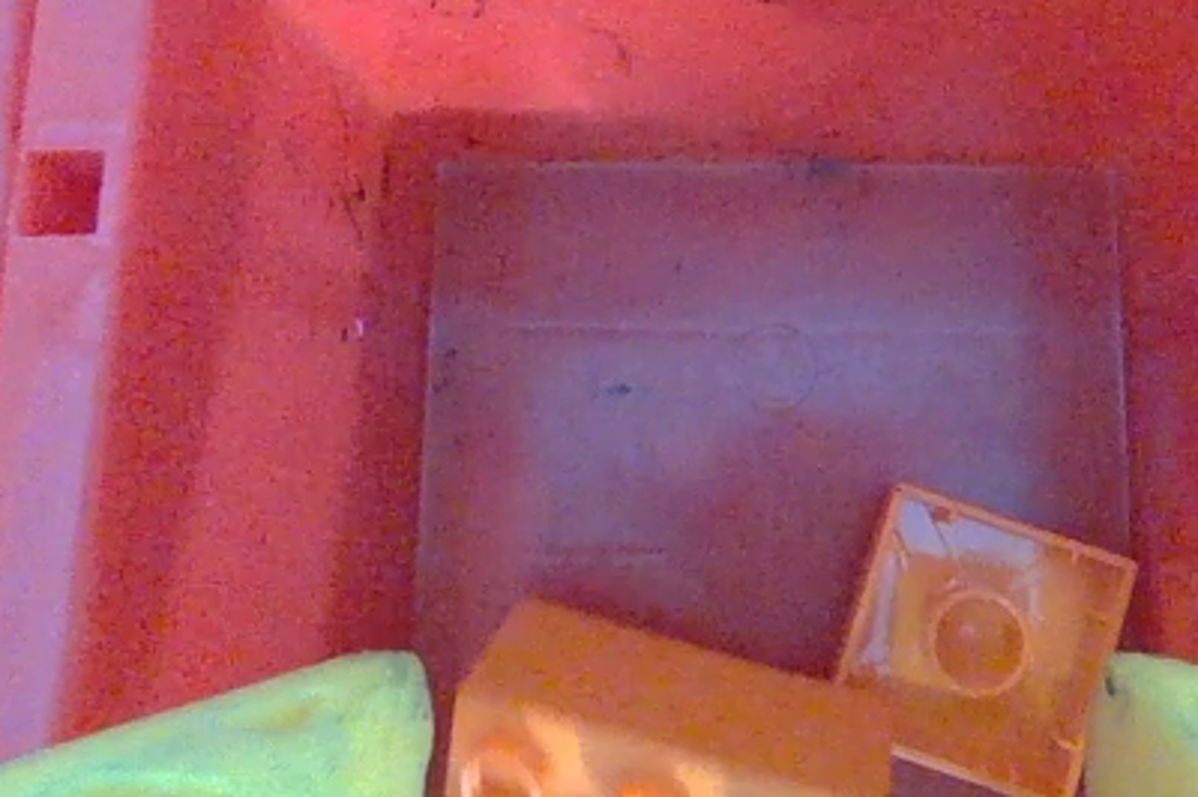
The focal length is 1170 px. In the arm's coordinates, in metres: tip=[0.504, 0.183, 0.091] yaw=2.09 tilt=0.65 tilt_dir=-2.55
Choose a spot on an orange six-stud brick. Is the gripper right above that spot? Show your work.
Orange six-stud brick: pixel (660, 792)
Going straight down, the gripper lands at: (786, 629)
Gap right in the picture ≈ -0.011 m
Gap up in the picture ≈ -0.012 m
Picture right, in the arm's axes = (cos(yaw), sin(yaw)) = (cos(2.09), sin(2.09)) = (-0.496, 0.868)
Picture up, in the arm's axes = (-sin(yaw), cos(yaw)) = (-0.868, -0.496)
Move = gap right × picture right + gap up × picture up = -0.011 × (-0.496, 0.868) + (-0.012) × (-0.868, -0.496) = (0.016, -0.004) m
Goal = tip + move = (0.504, 0.183) + (0.016, -0.004) = (0.520, 0.179) m
Distance to move = √(0.016² + (-0.004)²) = 0.016 m
Lined up (within 0.02 m)? 0.016 < 0.02, so yes
